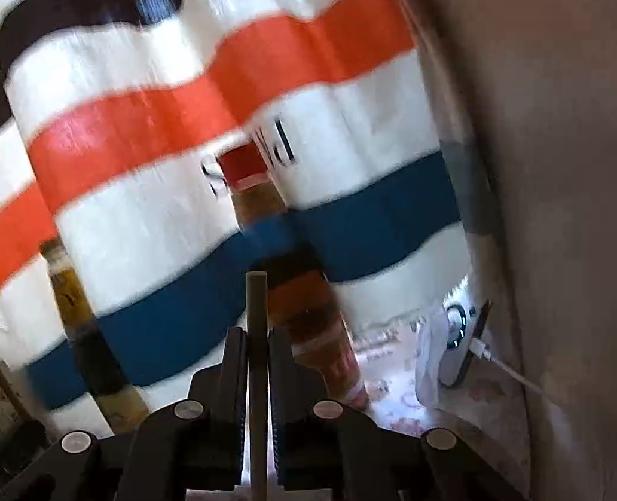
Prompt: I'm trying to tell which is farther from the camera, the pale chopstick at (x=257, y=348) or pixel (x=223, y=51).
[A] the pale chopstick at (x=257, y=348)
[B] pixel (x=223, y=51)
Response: B

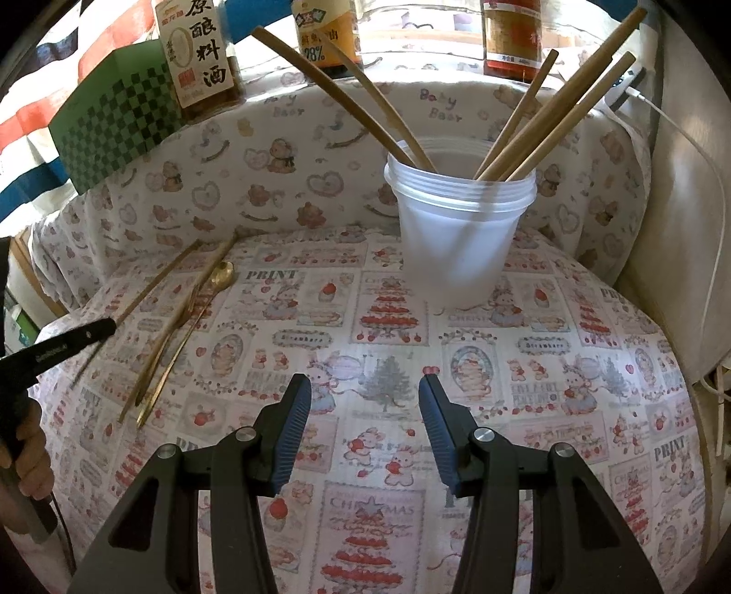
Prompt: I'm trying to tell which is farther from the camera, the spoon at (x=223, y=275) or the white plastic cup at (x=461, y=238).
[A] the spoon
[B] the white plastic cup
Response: A

